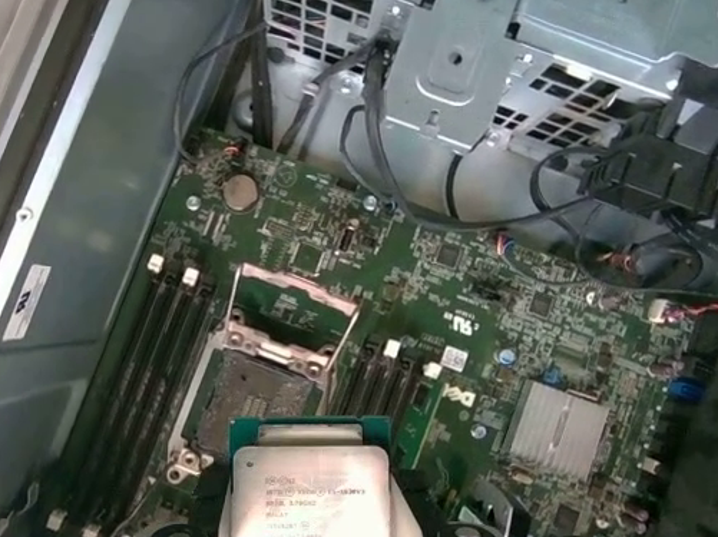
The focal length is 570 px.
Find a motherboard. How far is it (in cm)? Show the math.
Pixel: (287, 295)
Edges: (123, 324), (653, 437)
Span in the image = sqrt((653 - 123)^2 + (437 - 324)^2) = 542 px
Real span ≈ 30.2 cm
Depth = focal length * real span / span in the image = 570 * 30.2 / 542 = 31.8 cm
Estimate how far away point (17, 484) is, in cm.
28.4
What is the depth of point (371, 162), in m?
0.339
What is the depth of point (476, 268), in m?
0.320
